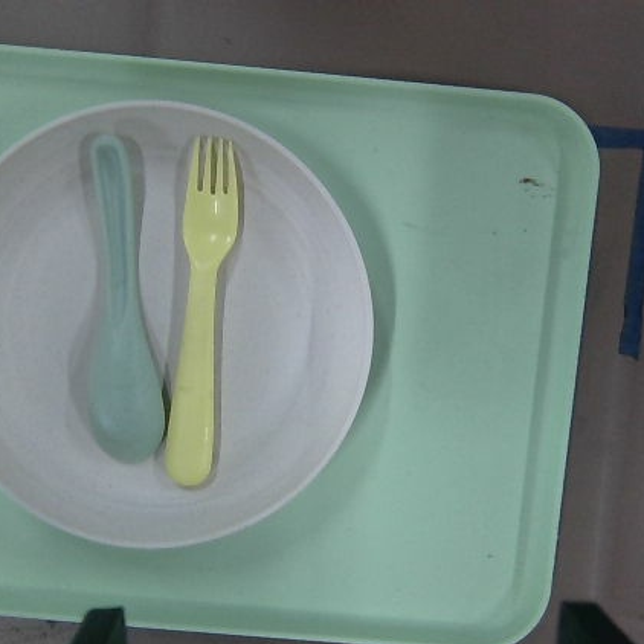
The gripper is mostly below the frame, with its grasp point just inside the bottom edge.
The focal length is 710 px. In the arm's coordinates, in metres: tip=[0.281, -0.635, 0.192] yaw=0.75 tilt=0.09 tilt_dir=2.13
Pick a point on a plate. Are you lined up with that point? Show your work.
Plate: at (12, 293)
Where the gripper would land: (307, 481)
Gap right in the image ≈ -0.136 m
Gap up in the image ≈ 0.094 m
Image right, in the arm's axes = (cos(yaw), sin(yaw)) = (cos(0.75), sin(0.75)) = (0.732, 0.682)
Image up, in the arm's axes = (-sin(yaw), cos(yaw)) = (-0.682, 0.732)
Move = gap right × image right + gap up × image up = -0.136 × (0.732, 0.682) + 0.094 × (-0.682, 0.732) = (-0.164, -0.024) m
Target = tip + move = (0.281, -0.635) + (-0.164, -0.024) = (0.117, -0.659) m
Distance to move = √((-0.164)² + (-0.024)²) = 0.166 m
Lined up (within 0.02 m)? 0.166 ≥ 0.02, so no
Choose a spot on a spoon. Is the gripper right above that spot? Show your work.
Spoon: at (127, 415)
Where the gripper would land: (307, 481)
Gap right in the image ≈ -0.085 m
Gap up in the image ≈ 0.035 m
Image right, in the arm's axes = (cos(yaw), sin(yaw)) = (cos(0.75), sin(0.75)) = (0.732, 0.682)
Image up, in the arm's axes = (-sin(yaw), cos(yaw)) = (-0.682, 0.732)
Move = gap right × image right + gap up × image up = -0.085 × (0.732, 0.682) + 0.035 × (-0.682, 0.732) = (-0.086, -0.032) m
Target = tip + move = (0.281, -0.635) + (-0.086, -0.032) = (0.195, -0.667) m
Distance to move = √((-0.086)² + (-0.032)²) = 0.092 m
Lined up (within 0.02 m)? 0.092 ≥ 0.02, so no
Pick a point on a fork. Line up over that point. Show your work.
Fork: at (212, 197)
Where the gripper would land: (307, 481)
Gap right in the image ≈ -0.040 m
Gap up in the image ≈ 0.136 m
Image right, in the arm's axes = (cos(yaw), sin(yaw)) = (cos(0.75), sin(0.75)) = (0.732, 0.682)
Image up, in the arm's axes = (-sin(yaw), cos(yaw)) = (-0.682, 0.732)
Move = gap right × image right + gap up × image up = -0.040 × (0.732, 0.682) + 0.136 × (-0.682, 0.732) = (-0.122, 0.072) m
Target = tip + move = (0.281, -0.635) + (-0.122, 0.072) = (0.159, -0.563) m
Distance to move = √((-0.122)² + 0.072²) = 0.142 m
Already lined up (within 0.02 m)? 0.142 ≥ 0.02, so no
